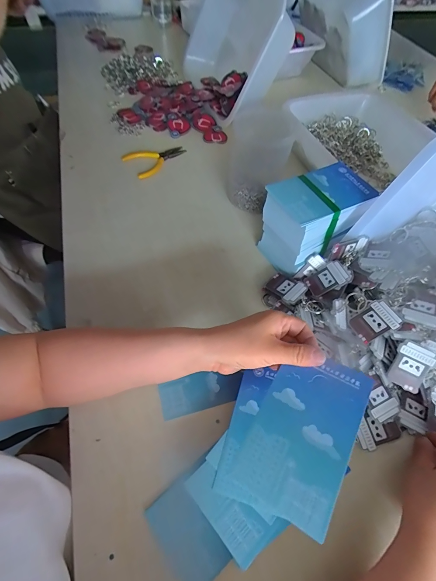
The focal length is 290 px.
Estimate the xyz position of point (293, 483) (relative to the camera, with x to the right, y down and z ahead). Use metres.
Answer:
(0.059, 0.152, 0.227)

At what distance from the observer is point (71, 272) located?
1.341 ft

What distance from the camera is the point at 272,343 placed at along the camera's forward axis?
27.6cm

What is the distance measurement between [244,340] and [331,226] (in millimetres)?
221

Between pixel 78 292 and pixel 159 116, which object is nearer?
pixel 78 292

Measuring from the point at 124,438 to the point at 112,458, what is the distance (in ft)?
0.066

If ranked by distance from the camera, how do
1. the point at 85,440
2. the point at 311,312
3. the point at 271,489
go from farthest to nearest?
1. the point at 311,312
2. the point at 85,440
3. the point at 271,489

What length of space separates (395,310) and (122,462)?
0.355 m

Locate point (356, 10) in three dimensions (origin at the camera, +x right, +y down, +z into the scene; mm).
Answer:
(318, -643, 662)

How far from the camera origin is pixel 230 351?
0.889ft

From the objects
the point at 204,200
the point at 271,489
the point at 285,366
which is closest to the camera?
the point at 271,489

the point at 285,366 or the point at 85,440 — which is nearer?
the point at 285,366

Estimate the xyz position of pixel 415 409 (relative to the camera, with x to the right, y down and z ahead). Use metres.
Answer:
(0.232, 0.139, 0.339)

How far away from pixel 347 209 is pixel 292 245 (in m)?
0.083

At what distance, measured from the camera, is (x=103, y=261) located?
1.396ft

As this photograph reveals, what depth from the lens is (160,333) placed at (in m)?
0.287

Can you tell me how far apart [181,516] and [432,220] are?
46.4 cm

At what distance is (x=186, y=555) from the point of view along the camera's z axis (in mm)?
265

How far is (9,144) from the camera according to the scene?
587 mm

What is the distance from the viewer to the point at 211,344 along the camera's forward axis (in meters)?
0.275

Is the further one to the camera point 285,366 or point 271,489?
point 285,366

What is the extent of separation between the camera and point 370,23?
670mm

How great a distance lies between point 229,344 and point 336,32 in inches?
34.89
